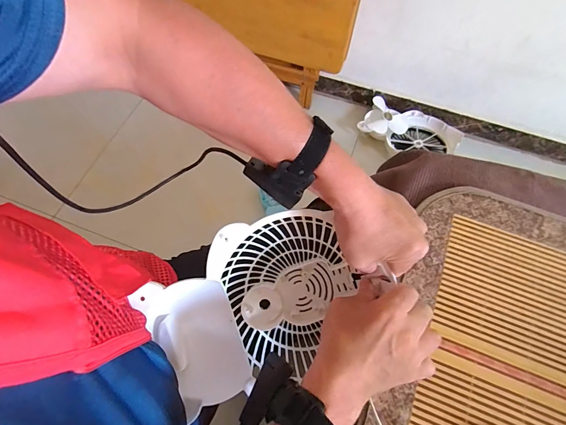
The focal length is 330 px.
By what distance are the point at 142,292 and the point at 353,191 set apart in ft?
0.893

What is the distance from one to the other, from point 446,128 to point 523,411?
3.002ft

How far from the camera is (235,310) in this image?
432 millimetres

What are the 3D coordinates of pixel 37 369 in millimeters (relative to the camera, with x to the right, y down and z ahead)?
(-126, 81, 166)

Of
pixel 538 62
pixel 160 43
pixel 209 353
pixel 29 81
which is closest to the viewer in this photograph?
pixel 29 81

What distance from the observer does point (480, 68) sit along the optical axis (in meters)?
0.975

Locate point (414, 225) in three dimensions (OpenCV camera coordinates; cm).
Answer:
(13.2, 1.3, 33.1)

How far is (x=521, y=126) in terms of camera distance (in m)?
1.039

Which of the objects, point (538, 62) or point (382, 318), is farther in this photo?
point (538, 62)

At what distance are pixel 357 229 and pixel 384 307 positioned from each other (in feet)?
0.281

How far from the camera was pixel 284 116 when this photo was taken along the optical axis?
0.280 m

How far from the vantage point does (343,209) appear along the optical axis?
1.028ft

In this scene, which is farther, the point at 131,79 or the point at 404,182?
the point at 404,182

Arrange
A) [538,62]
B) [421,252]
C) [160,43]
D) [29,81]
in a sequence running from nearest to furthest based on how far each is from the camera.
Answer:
[29,81]
[160,43]
[421,252]
[538,62]

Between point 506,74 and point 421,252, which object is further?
point 506,74

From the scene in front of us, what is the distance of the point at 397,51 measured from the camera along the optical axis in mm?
1029

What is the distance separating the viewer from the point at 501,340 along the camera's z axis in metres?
0.398

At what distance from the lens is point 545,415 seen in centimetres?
36.4

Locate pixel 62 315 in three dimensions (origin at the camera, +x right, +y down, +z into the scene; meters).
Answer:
(-0.129, 0.060, 0.188)

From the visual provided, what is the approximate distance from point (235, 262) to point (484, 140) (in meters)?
1.061

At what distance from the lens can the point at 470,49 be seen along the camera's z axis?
95.8 cm

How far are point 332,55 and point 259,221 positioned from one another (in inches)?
31.02

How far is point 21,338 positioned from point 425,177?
499mm
